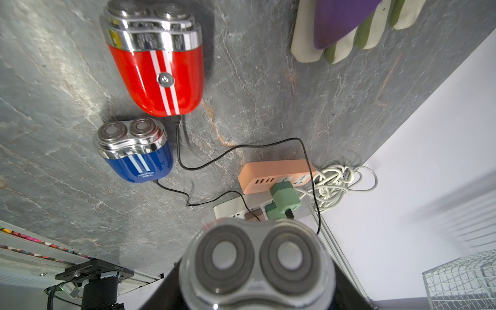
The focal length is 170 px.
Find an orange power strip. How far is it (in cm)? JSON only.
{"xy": [260, 175], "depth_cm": 29.1}
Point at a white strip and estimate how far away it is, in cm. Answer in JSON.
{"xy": [142, 159], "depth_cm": 16.4}
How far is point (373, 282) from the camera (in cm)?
66.5
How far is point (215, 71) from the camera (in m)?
0.163
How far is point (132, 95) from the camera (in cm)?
12.7
